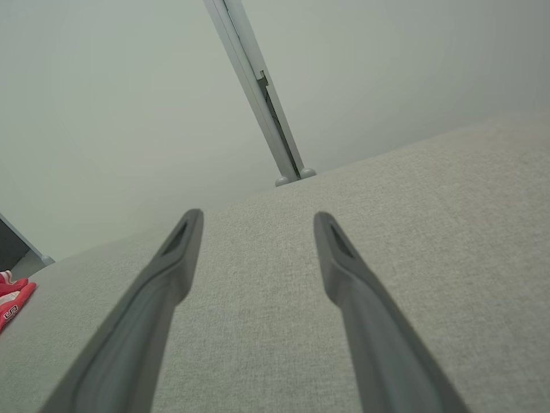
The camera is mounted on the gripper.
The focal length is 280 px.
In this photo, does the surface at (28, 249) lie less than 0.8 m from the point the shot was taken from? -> nope
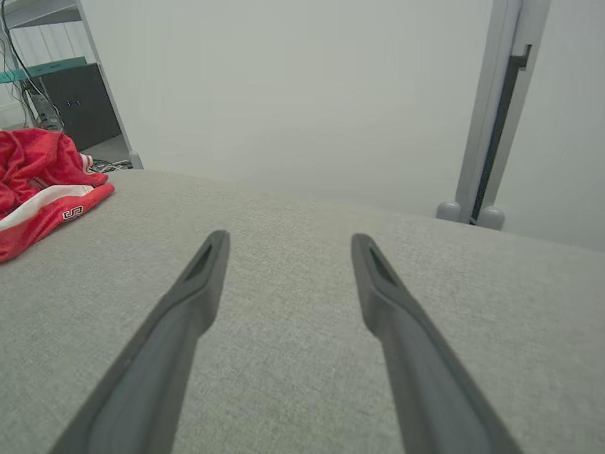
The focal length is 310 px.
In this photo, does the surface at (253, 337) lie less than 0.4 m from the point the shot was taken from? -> yep
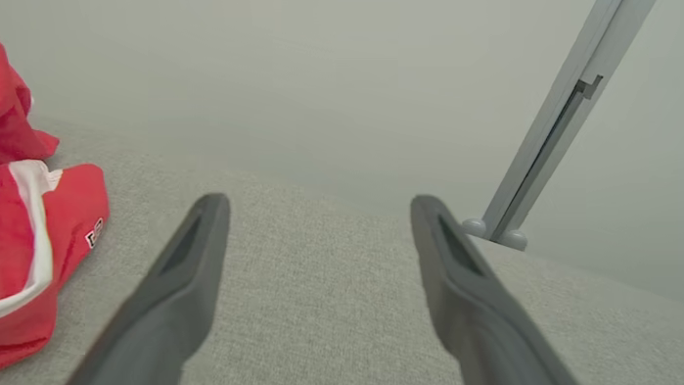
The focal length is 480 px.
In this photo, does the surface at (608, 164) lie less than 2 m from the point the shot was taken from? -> yep
